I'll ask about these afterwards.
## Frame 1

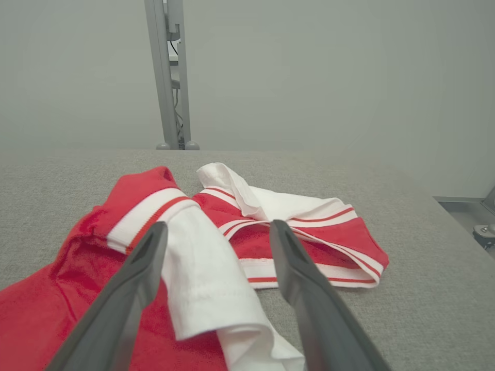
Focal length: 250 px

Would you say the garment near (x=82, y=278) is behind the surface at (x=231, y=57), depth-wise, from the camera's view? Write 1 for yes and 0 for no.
0
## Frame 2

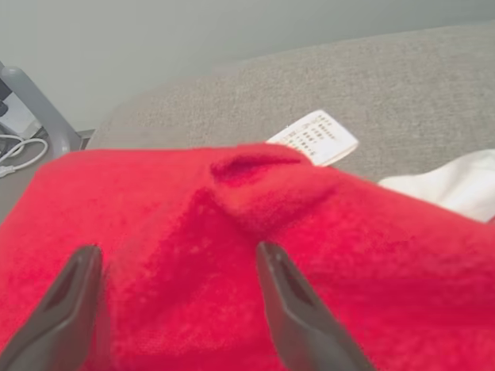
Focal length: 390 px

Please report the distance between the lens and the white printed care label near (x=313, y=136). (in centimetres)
23.4
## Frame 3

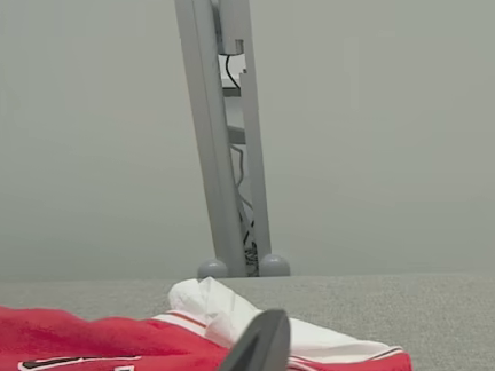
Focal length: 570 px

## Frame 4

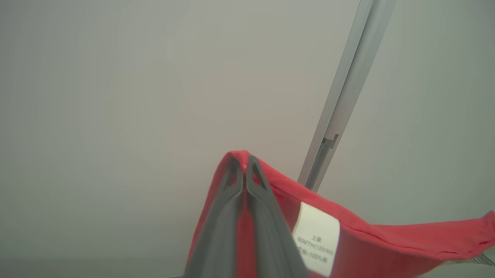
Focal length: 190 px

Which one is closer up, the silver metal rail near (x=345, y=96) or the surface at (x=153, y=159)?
surface at (x=153, y=159)
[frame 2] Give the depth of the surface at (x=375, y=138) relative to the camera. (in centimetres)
22.4
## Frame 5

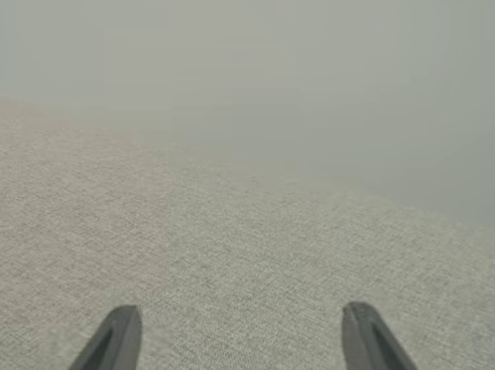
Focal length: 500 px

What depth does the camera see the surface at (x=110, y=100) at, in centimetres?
79.6
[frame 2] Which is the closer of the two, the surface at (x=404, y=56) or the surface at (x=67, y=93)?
surface at (x=404, y=56)
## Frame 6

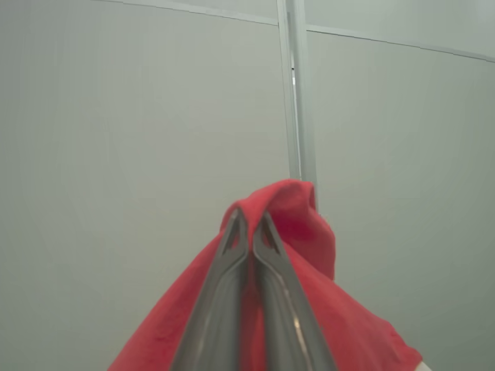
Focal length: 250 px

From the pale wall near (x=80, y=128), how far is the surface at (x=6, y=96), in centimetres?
14.2
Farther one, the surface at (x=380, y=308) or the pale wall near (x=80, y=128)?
surface at (x=380, y=308)
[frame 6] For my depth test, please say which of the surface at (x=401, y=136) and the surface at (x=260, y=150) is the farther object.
surface at (x=401, y=136)
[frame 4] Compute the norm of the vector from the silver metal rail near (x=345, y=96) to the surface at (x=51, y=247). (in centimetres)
64.6
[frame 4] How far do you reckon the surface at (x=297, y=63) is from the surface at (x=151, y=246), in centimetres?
47.0
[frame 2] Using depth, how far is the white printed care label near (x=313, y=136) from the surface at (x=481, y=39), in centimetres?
11.9
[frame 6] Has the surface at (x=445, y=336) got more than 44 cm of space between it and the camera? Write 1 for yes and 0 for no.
1
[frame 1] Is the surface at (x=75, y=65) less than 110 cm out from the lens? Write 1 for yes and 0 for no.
1
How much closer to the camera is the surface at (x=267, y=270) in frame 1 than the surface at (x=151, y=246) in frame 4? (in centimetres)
21.7
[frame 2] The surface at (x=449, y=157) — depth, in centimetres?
20.8
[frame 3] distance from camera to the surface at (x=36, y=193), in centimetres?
73.4
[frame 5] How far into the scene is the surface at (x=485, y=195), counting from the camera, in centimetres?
53.0
